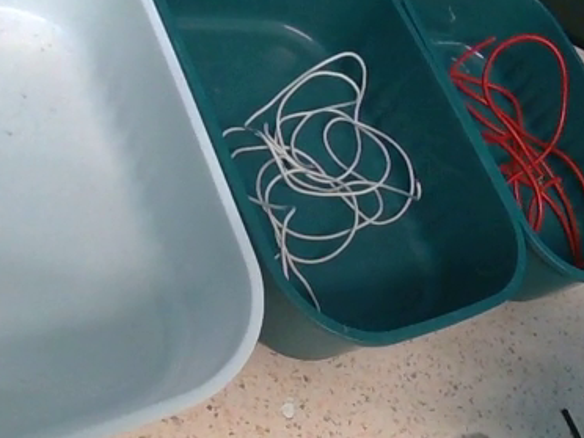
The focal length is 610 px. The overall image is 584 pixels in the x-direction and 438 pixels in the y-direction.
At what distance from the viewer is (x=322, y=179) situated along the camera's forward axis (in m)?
0.364

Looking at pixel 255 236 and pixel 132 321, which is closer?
pixel 255 236

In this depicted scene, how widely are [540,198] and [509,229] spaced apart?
132mm

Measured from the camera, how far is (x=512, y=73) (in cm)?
50.6

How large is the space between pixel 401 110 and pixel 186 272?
18.4cm

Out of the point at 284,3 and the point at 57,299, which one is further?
the point at 284,3

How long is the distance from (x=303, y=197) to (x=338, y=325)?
0.413ft

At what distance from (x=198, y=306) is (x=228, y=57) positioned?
0.181m

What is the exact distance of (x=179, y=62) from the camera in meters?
0.278

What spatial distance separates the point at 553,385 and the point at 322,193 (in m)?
0.196

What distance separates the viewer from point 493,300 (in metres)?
0.295

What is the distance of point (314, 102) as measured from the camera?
0.401m

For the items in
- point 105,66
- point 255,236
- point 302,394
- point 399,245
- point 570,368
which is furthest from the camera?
point 570,368

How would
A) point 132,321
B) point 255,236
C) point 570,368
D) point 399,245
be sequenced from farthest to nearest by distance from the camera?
point 570,368 → point 399,245 → point 132,321 → point 255,236

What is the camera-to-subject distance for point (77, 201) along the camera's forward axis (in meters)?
0.292

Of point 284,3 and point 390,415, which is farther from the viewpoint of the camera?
point 284,3

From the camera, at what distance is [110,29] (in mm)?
311

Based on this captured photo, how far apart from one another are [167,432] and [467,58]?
1.269ft

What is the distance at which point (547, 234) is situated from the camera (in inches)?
17.67

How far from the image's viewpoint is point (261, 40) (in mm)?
406

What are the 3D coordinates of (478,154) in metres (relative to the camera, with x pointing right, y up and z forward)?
(0.104, 0.036, 0.346)

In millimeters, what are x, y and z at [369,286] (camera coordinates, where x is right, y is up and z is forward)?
(44, -39, 346)

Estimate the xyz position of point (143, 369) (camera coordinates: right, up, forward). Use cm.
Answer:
(-6.5, -6.6, 26.4)
